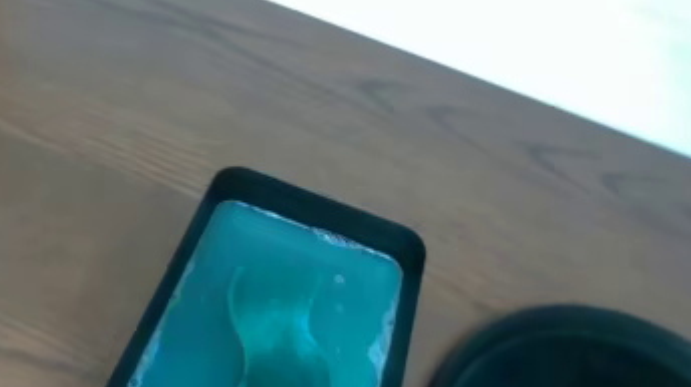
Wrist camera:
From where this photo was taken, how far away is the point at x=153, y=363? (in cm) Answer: 44.6
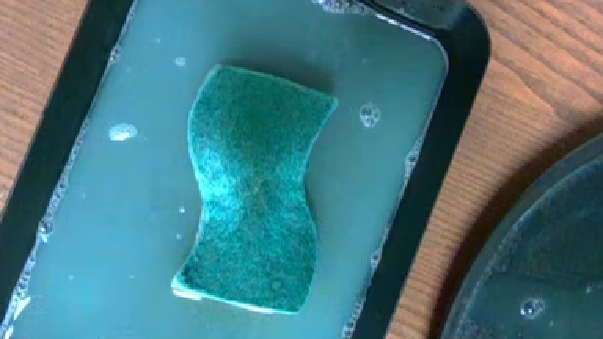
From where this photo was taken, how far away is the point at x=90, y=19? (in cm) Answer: 24.4
